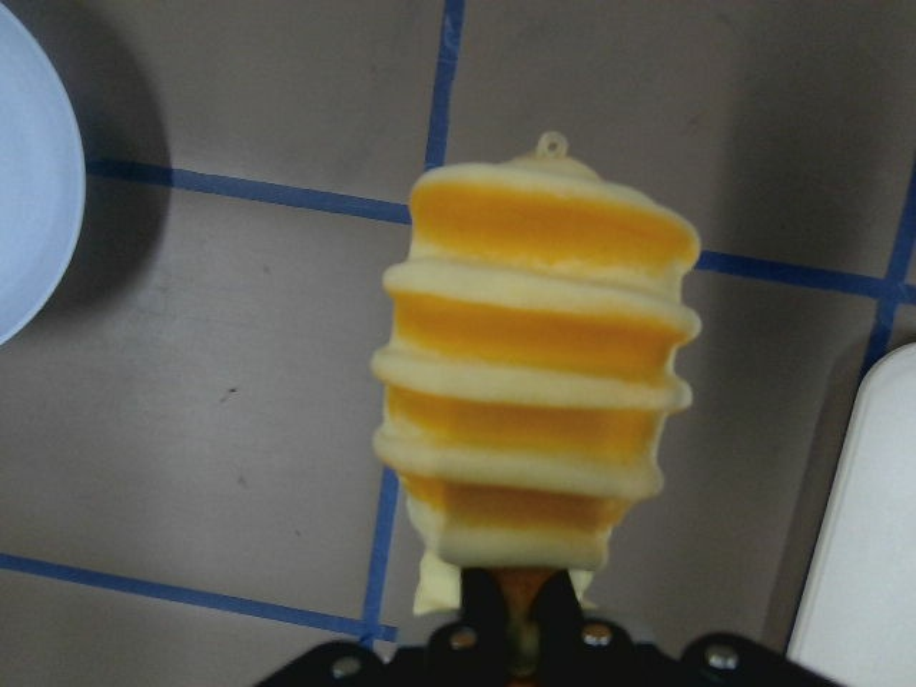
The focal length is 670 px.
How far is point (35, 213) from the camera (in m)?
0.356
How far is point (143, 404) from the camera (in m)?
0.373
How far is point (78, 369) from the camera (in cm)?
37.2
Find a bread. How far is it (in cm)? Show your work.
Location: (530, 371)
Opposite edges: (532, 152), (539, 567)
Apparent size = √((539 - 532)² + (567 - 152)²) = 415 px
True size ≈ 8.2 cm
Depth = focal length × true size / apparent size = 670 × 8.2 / 415 = 13.2 cm
